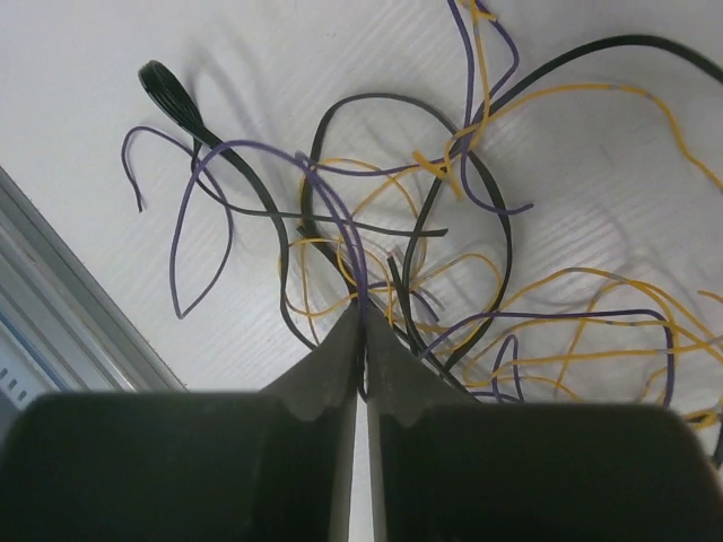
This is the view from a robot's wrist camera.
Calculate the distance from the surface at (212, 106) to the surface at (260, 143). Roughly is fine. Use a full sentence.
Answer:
distance from the surface at (212, 106) to the surface at (260, 143) is roughly 31 millimetres
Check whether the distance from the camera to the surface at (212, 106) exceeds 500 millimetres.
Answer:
no
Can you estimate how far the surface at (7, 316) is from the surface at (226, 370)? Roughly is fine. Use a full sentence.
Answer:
Between the surface at (226, 370) and the surface at (7, 316), the distance is 188 millimetres.
